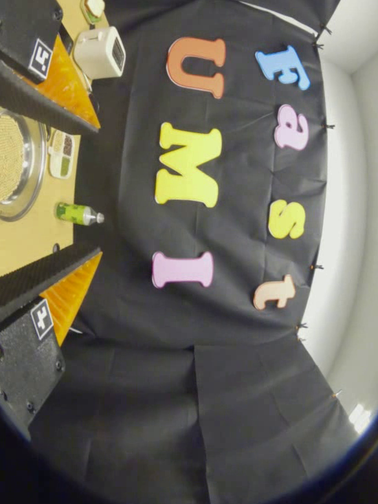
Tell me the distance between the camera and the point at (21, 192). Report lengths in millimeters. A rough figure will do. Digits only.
411

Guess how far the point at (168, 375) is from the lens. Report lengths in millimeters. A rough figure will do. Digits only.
898

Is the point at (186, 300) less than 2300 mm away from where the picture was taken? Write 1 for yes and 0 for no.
1

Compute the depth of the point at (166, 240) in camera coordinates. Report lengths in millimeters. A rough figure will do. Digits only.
975

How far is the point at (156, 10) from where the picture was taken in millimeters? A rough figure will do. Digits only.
534

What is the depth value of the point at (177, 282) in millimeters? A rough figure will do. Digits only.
1033

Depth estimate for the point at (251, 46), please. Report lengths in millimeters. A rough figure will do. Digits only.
662

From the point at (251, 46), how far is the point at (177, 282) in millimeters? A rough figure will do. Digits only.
1220

